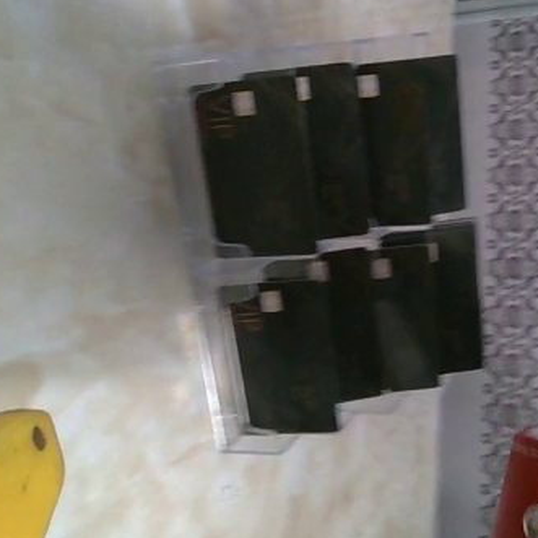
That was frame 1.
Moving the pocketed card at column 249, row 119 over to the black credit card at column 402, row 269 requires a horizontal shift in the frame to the right.
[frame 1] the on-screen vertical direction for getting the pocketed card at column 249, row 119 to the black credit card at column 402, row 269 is down
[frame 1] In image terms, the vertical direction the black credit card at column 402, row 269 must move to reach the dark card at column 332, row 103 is up.
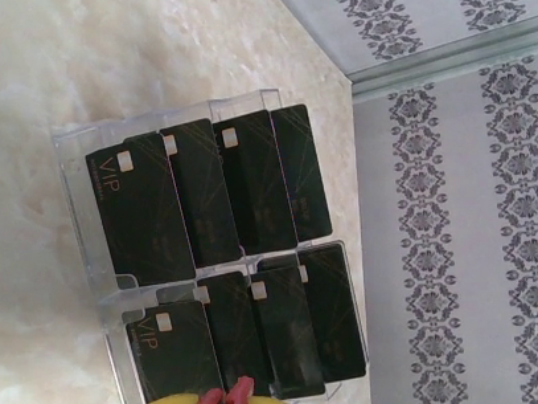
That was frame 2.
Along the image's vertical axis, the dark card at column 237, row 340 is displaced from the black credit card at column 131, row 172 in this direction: down.
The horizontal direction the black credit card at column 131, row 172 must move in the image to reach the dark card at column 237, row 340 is right.
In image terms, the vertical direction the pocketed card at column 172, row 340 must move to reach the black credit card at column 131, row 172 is up.
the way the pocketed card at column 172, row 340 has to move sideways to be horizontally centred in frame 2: right.
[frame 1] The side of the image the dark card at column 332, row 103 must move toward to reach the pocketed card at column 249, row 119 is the left.
